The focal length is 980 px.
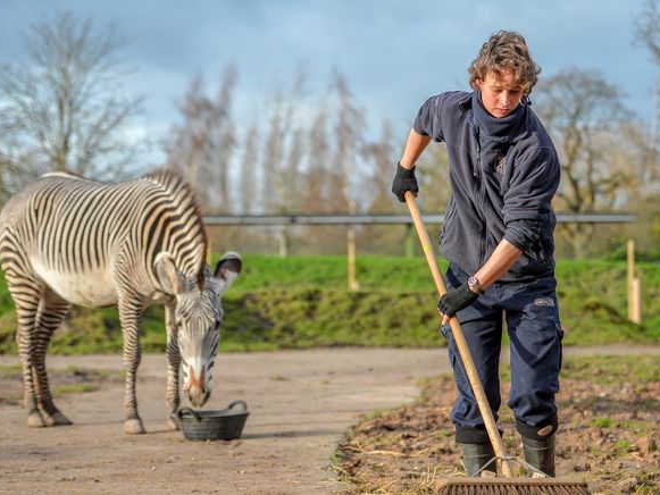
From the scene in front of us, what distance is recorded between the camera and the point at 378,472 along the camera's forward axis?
599 centimetres

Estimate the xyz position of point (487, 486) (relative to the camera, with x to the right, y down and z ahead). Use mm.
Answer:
(685, 1037, 4234)

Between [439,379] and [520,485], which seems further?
[439,379]

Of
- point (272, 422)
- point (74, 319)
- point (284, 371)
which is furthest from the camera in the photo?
point (74, 319)

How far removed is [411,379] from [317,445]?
560cm

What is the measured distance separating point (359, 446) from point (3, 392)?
5812 millimetres

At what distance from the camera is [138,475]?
6111mm

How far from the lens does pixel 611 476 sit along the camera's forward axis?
18.6 ft

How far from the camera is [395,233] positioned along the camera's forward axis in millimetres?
41140

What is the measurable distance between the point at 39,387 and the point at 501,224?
551 cm

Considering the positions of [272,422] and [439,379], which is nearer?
[272,422]

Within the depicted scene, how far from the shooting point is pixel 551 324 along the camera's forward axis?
4638 millimetres

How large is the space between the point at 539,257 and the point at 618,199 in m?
39.5

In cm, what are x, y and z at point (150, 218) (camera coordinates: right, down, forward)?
(-154, -25, 834)

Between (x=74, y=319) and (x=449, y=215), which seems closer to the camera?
(x=449, y=215)

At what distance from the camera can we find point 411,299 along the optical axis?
71.3ft

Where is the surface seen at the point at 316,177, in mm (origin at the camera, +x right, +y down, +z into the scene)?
(-707, -3622, 50559)

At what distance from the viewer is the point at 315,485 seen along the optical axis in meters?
5.70

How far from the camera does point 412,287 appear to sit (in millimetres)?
27184

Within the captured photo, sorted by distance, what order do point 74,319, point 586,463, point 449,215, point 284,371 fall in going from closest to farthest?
1. point 449,215
2. point 586,463
3. point 284,371
4. point 74,319

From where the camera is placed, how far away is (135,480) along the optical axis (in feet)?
19.4

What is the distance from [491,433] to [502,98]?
1.57 m

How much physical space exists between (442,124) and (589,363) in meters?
8.61
